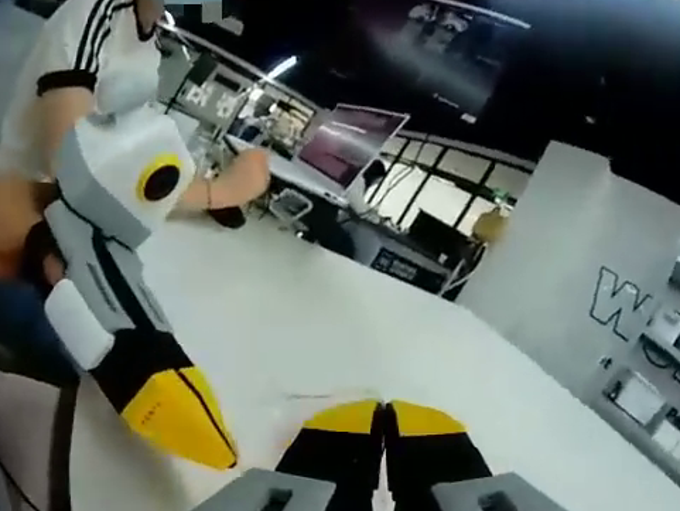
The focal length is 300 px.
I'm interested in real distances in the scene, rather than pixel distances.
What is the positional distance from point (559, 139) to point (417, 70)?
113.97 inches

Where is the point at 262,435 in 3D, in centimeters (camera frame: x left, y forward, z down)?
(5.5, 17.0, 11.8)

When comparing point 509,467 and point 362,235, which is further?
point 362,235

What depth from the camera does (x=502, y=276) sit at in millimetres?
2514

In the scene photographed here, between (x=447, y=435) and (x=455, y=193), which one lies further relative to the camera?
(x=455, y=193)

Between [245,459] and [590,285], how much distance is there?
287.2 cm

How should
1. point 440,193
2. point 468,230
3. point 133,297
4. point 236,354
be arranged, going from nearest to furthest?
point 133,297, point 236,354, point 468,230, point 440,193

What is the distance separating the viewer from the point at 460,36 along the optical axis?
1.785 feet

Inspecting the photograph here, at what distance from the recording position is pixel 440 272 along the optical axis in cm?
271.7

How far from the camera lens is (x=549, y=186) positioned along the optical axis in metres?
2.356

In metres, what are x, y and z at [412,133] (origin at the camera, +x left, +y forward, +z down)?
(-1.275, 5.064, -2.246)

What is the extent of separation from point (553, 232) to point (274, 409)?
2890 millimetres

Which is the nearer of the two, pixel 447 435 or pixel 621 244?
pixel 447 435

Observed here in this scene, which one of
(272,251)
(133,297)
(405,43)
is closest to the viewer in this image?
(133,297)

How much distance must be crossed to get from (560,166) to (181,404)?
10.746 ft

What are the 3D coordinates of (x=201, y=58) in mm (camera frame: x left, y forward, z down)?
(1575, 2479, -2112)

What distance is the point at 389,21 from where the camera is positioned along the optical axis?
0.646 metres

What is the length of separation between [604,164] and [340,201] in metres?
2.912

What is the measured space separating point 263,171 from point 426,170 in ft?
15.056

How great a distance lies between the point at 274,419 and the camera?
0.190 metres

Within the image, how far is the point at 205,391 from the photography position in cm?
12.0

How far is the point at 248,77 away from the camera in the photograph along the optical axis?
491.6 cm

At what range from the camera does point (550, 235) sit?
226.7 cm
